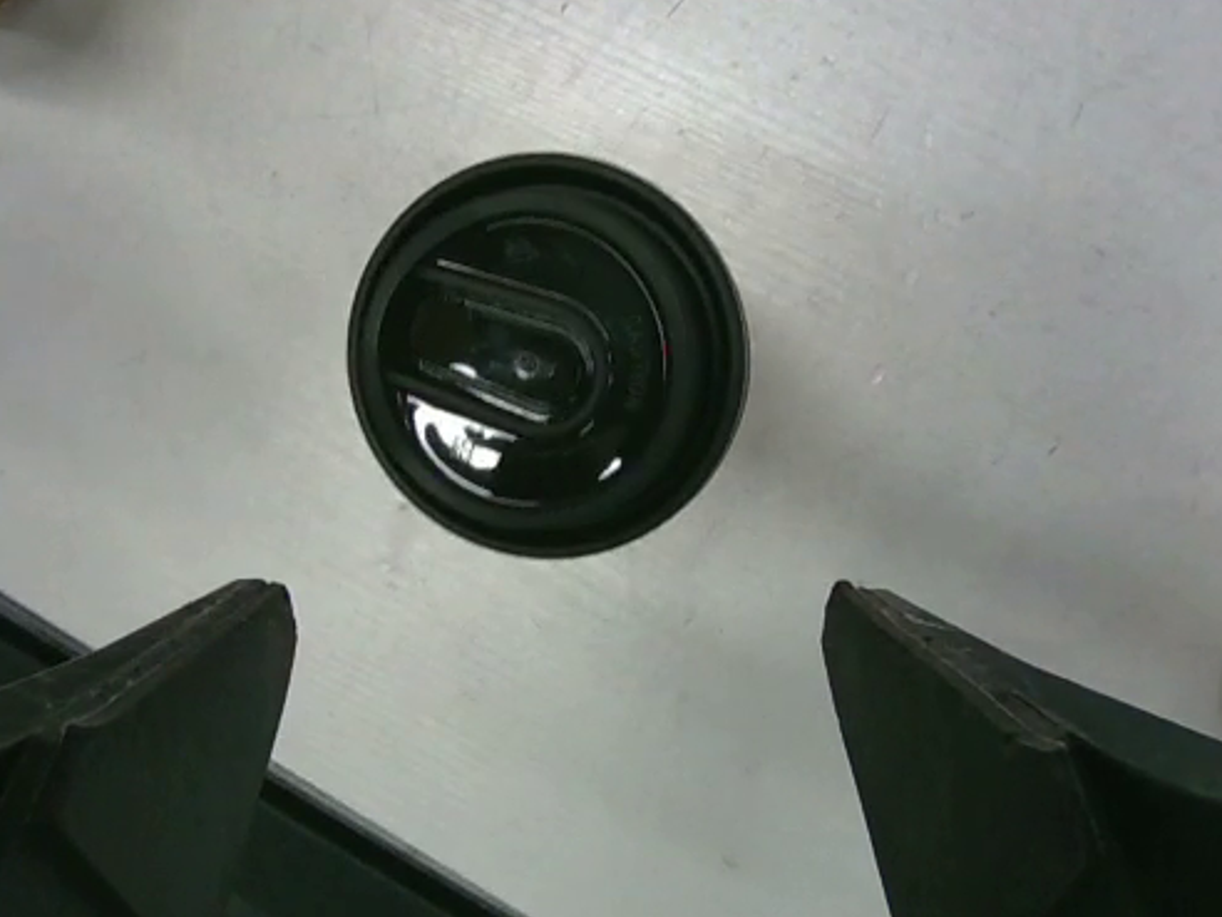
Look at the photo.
Q: Measured side to side, is the lid at pixel x=550, y=326 larger than 5.5 centimeters?
A: yes
Q: Can you tell how far the lid at pixel x=550, y=326 is from the camera? I need it in cm. Answer in a sentence.
A: The depth is 20.1 centimeters.
